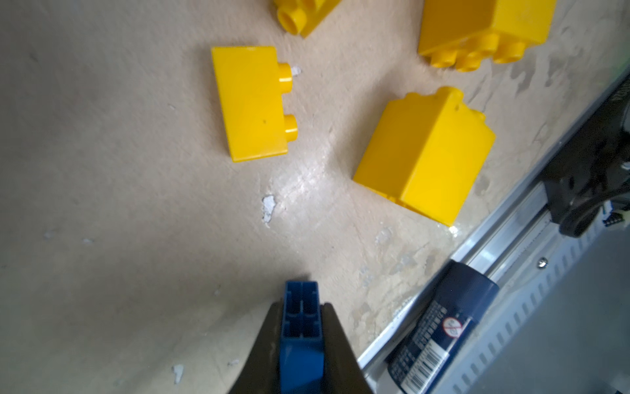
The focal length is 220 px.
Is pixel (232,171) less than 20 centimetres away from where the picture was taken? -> Yes.
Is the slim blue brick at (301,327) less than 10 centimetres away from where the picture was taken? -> Yes.
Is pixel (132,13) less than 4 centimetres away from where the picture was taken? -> No.
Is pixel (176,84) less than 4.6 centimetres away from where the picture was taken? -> No.
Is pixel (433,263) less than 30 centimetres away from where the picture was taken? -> Yes.
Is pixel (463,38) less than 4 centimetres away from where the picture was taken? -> No.
